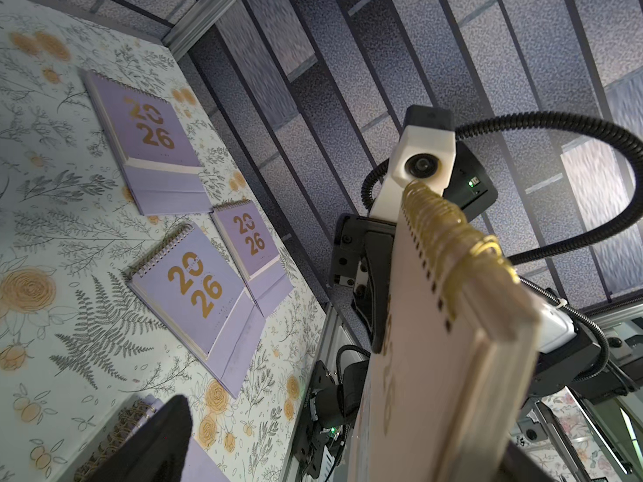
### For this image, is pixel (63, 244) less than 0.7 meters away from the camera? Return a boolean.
True

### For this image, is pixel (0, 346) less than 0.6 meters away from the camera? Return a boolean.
True

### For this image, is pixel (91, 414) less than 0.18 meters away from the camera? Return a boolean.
False

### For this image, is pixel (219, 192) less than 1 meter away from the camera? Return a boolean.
True

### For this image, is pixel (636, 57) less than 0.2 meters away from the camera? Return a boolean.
False

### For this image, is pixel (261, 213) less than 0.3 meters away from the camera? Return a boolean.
False

